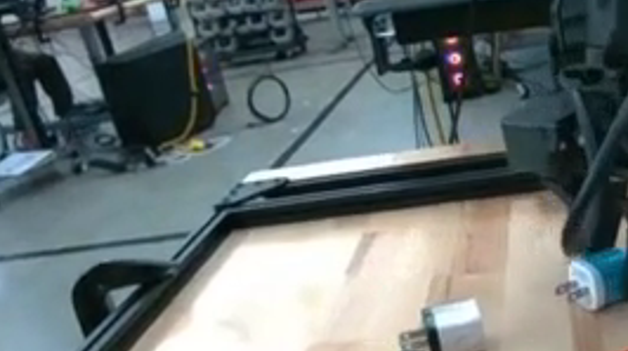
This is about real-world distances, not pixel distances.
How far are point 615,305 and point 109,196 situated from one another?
12.393 feet

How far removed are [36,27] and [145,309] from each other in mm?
3930

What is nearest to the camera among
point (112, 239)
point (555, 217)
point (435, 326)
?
point (435, 326)

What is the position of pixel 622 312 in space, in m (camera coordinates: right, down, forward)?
(0.192, 0.085, 0.449)

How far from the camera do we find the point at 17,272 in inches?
134.10

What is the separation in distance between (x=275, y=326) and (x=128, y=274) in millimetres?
143

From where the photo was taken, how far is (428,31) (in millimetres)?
1055

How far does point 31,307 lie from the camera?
3.019 m

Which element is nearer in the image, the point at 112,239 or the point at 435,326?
the point at 435,326

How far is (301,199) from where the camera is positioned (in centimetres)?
75.2

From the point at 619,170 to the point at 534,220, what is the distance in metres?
0.224

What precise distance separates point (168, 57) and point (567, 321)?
4139 mm

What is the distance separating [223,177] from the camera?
154.98 inches

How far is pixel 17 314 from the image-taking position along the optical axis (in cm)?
298.4

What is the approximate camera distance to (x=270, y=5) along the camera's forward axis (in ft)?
18.017

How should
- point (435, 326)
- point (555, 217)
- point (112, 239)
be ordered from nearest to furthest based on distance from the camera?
point (435, 326)
point (555, 217)
point (112, 239)

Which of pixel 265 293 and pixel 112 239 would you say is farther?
pixel 112 239

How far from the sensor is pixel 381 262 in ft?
2.007

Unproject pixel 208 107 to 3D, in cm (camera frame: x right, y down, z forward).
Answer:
(-56.4, -37.9, 463.5)

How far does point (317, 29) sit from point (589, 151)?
18.144 ft

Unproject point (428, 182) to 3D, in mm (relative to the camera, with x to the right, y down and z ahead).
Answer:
(108, 6, 714)

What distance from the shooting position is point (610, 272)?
45.2 centimetres
